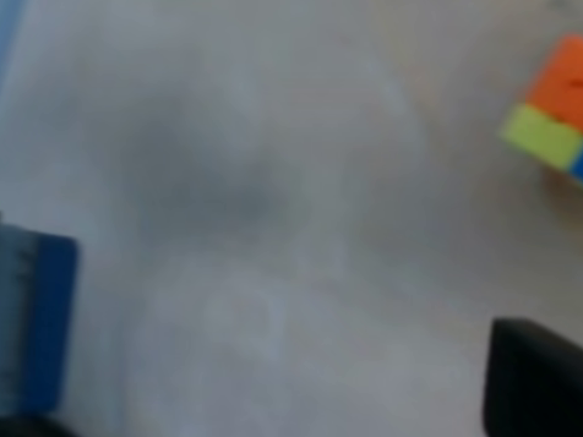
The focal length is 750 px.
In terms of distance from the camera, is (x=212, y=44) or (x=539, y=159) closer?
(x=539, y=159)

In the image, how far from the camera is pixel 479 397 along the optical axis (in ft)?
1.246

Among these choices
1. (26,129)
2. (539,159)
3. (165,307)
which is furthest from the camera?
(26,129)

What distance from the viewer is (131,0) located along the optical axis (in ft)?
2.276

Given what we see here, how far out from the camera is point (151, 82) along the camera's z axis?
633mm

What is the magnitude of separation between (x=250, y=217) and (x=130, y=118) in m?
0.176

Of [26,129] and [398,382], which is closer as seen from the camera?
[398,382]

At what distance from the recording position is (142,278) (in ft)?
1.861

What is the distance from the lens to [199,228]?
546 mm

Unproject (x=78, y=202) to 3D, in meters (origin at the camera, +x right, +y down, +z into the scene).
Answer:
(-0.179, -0.013, 0.636)

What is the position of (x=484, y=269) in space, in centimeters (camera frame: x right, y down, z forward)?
(10.2, 2.7, 39.8)

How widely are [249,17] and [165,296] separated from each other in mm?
223

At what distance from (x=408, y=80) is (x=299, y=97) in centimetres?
8.8

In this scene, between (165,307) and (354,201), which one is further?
(165,307)

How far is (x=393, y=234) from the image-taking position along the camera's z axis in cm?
44.2

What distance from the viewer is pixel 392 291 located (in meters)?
0.431

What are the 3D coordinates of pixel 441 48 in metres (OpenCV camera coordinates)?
(0.091, -0.103, 0.457)

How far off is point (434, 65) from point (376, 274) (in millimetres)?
132

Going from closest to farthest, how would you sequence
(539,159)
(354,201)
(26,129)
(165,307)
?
1. (539,159)
2. (354,201)
3. (165,307)
4. (26,129)

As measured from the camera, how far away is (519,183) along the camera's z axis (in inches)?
15.73

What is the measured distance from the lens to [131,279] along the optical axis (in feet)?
1.884

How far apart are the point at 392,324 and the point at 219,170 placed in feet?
0.627

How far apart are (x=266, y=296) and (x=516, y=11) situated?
0.758ft
